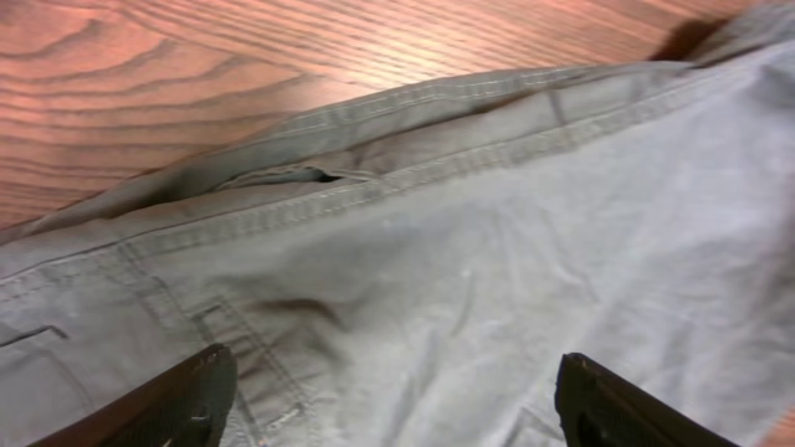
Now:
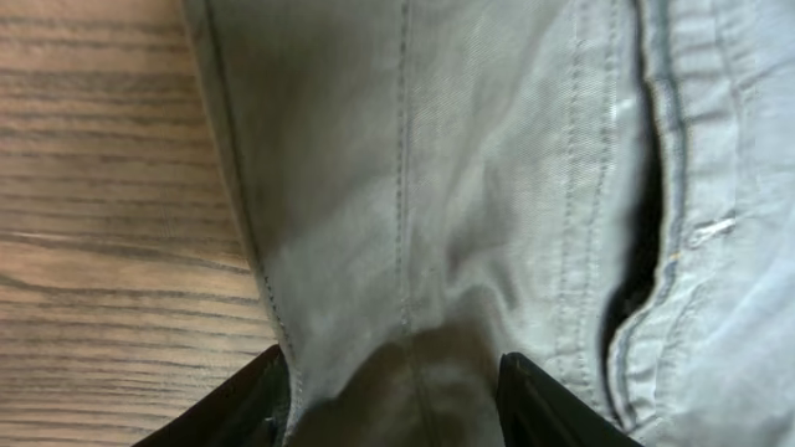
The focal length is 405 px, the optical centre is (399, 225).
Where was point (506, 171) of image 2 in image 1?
[324, 242]
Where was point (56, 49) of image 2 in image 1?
[98, 177]
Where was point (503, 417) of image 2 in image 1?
on the gripper
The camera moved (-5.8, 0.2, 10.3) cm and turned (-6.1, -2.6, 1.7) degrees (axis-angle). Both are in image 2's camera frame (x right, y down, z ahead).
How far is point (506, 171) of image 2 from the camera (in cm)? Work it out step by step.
Same point in image 1: (324, 242)
Lens distortion: small
With the camera's turn undone = (324, 242) rotated by (6.1, 2.6, -1.7) degrees = (343, 201)
Shift in x = 343 − 506 = -163 px
Pixels from centre = 343 − 399 = -56 px
Depth = (focal length × move right − pixels from centre × move ahead) ÷ shift = (405 × (-5.8) − (-56) × 10.3) ÷ (-163) = (-2349 − (-576.8)) ÷ (-163) = -1772.2 ÷ (-163) = 10.9 cm
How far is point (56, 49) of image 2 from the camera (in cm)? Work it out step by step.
Same point in image 1: (98, 177)
Lens distortion: small
With the camera's turn undone = (98, 177) rotated by (6.1, 2.6, -1.7) degrees = (119, 143)
Shift in y = 143 − 49 = 94 px
Pixels from centre = 143 − 225 = -82 px
Depth = (focal length × move down − pixels from centre × move ahead) ÷ shift = (405 × 0.2 − (-82) × 10.3) ÷ 94 = (81 − (-844.6)) ÷ 94 = 925.6 ÷ 94 = 9.8 cm
